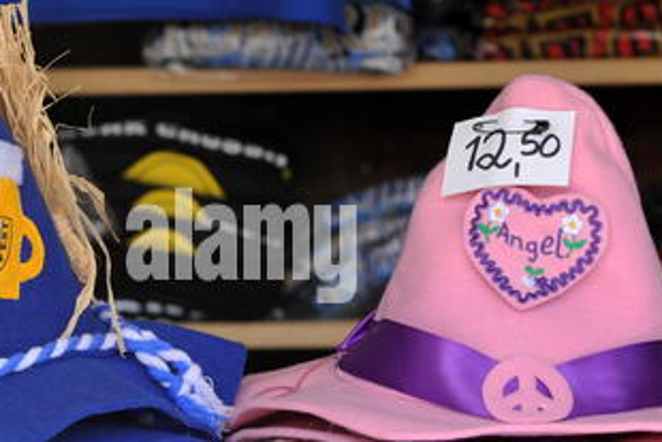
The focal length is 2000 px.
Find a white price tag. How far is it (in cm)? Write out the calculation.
Pixel: (511, 150)
Opposite edges: (447, 163), (573, 137)
Size in the image = √((573 - 447)² + (163 - 137)²) = 129 px
Physical size ≈ 9.0 cm
Depth = focal length · physical size / size in the image = 2000 · 9.0 / 129 = 139.5 cm
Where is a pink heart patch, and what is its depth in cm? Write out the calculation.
Pixel: (532, 242)
Opposite edges: (466, 240), (603, 246)
Size in the image = √((603 - 466)² + (246 - 240)²) = 137 px
Physical size ≈ 9.3 cm
Depth = focal length · physical size / size in the image = 2000 · 9.3 / 137 = 135.8 cm
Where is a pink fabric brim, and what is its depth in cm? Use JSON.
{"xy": [440, 425], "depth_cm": 128.6}
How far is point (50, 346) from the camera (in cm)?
128.4
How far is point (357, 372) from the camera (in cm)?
140.7
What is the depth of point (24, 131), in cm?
134.5
